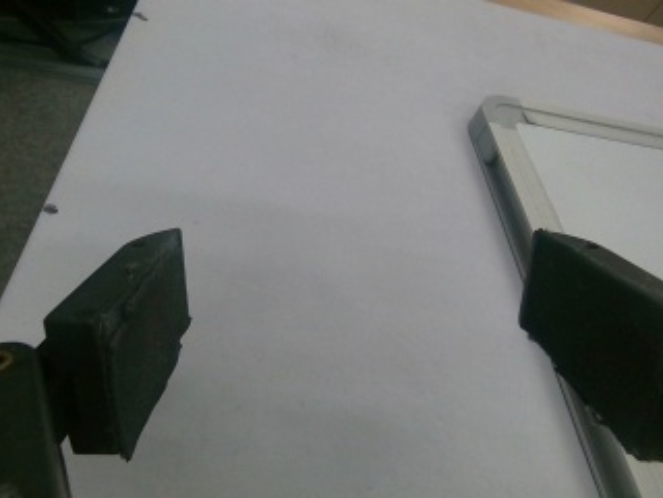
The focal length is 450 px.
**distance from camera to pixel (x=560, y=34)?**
0.348 meters.

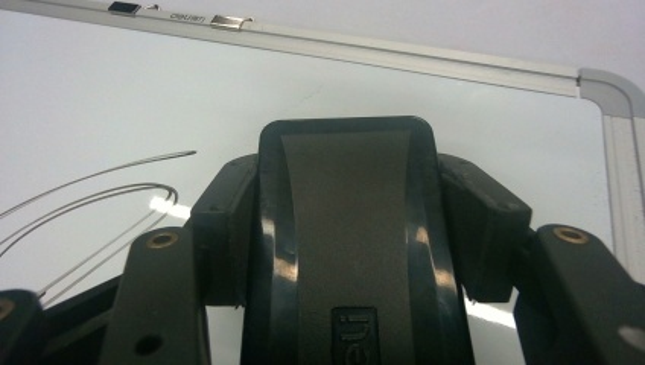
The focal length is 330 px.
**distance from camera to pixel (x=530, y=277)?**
0.068 meters.

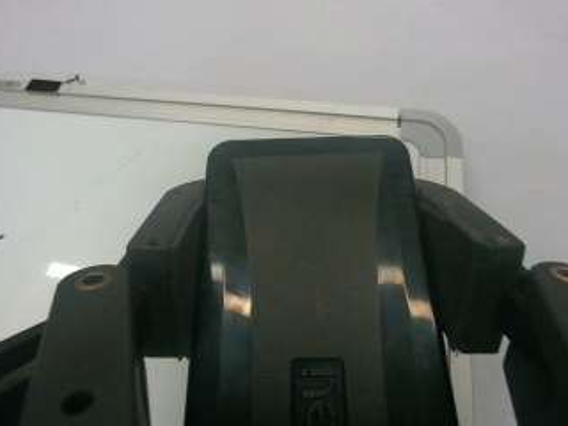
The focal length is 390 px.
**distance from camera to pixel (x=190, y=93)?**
0.186 meters.

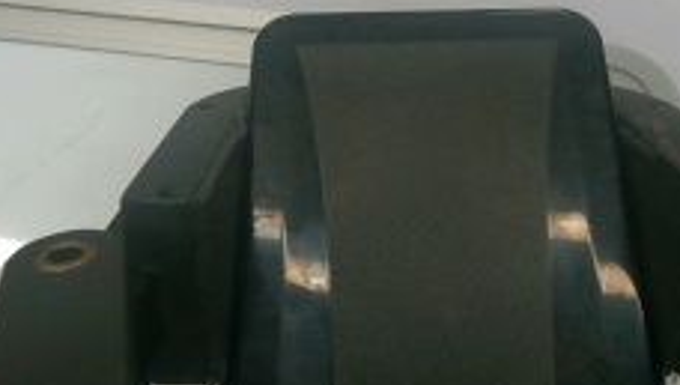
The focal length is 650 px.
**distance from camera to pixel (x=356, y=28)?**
0.093 meters.

